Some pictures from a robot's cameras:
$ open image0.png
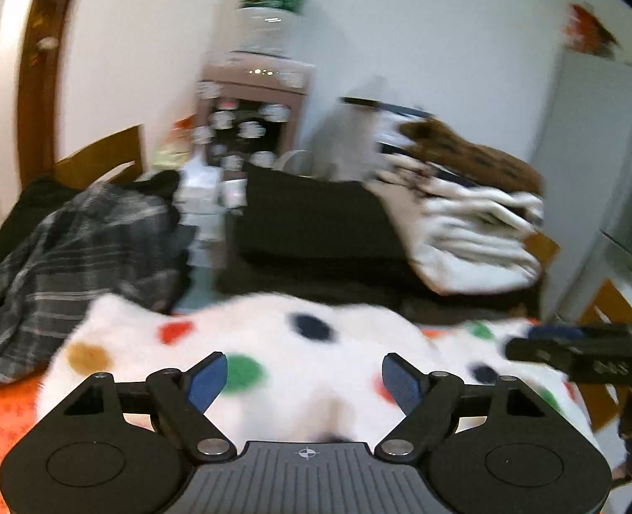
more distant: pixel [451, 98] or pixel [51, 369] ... pixel [451, 98]
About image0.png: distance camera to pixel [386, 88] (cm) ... 80.9
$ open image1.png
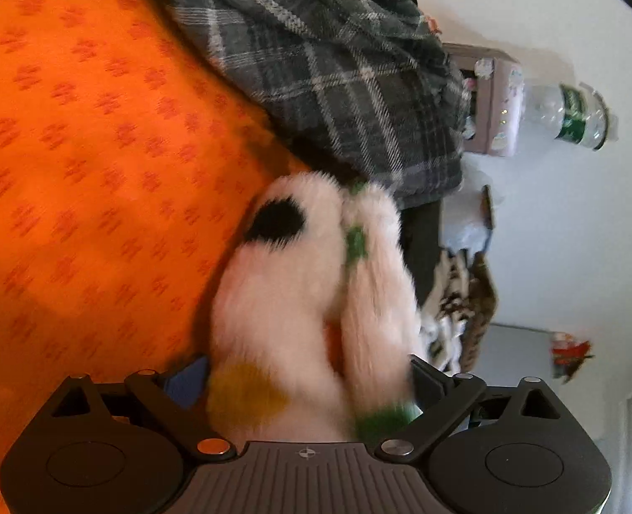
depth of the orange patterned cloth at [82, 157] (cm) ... 8.4
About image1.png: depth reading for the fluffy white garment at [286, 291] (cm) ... 13.3
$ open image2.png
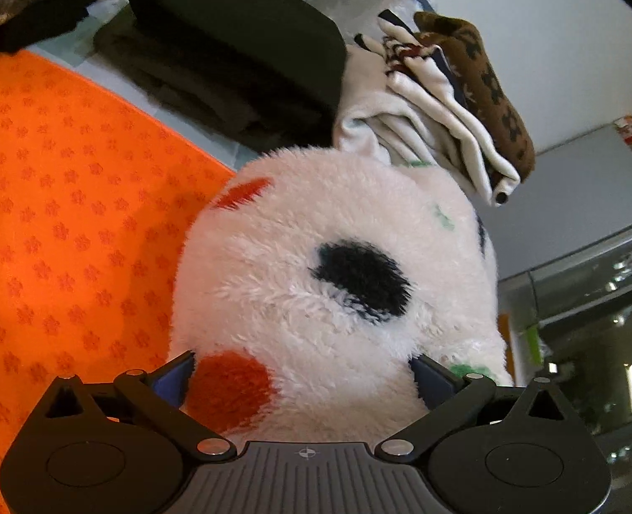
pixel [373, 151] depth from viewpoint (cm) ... 29.9
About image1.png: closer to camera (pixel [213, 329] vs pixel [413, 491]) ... pixel [413, 491]
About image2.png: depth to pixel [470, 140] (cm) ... 28.8
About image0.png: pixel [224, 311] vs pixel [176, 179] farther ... pixel [176, 179]
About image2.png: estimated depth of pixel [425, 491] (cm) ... 4.4
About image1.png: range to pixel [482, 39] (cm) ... 63.3
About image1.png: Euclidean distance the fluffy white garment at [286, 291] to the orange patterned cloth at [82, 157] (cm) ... 10.0
